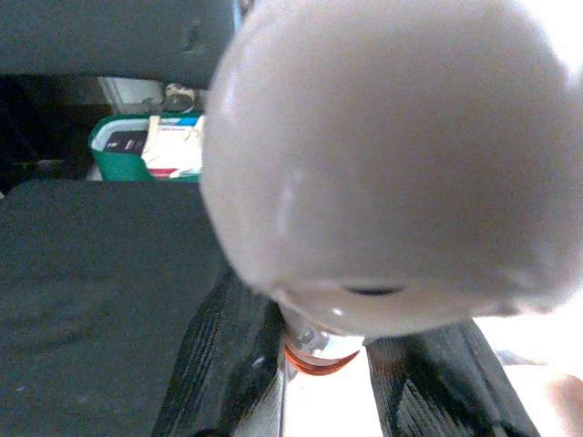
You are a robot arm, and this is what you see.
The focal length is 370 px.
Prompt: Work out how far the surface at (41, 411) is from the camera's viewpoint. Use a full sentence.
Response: Seen from the camera, the surface at (41, 411) lies at a depth of 33.9 centimetres.

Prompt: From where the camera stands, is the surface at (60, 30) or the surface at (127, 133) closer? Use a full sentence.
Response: Of the surface at (60, 30) and the surface at (127, 133), nearest the camera position is the surface at (60, 30).

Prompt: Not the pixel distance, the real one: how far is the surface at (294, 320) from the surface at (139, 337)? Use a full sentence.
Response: The direct distance between the surface at (294, 320) and the surface at (139, 337) works out to 37.2 centimetres.

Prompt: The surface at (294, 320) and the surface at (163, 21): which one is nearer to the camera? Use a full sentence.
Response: Of the two, the surface at (294, 320) and the surface at (163, 21), the one nearest the camera is the surface at (294, 320).

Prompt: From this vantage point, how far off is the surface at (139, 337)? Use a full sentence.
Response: The surface at (139, 337) lies at roughly 39.2 centimetres from the camera.

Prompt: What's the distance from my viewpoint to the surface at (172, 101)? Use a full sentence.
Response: The camera is separated from the surface at (172, 101) by 110.8 centimetres.

